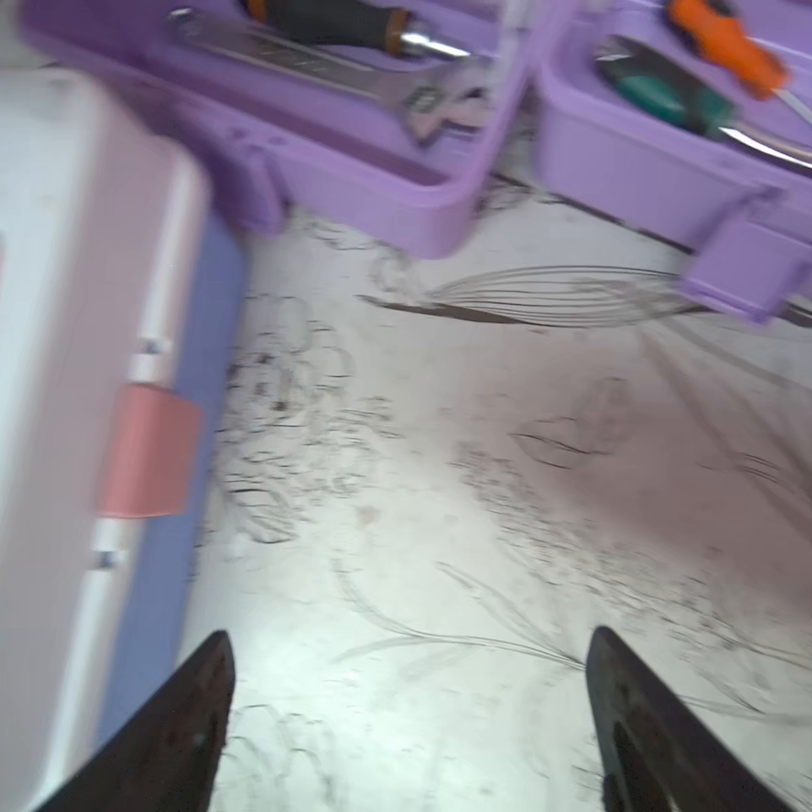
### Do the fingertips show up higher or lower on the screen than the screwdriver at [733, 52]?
lower

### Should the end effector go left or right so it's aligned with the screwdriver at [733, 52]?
right

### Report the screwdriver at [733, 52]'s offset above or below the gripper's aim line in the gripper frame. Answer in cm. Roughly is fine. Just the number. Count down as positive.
-14

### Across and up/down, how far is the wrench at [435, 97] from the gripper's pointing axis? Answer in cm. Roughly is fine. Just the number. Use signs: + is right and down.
[1, -12]

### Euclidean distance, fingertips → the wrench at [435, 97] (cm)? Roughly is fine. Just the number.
29

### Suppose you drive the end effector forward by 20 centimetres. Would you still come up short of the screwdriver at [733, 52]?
yes

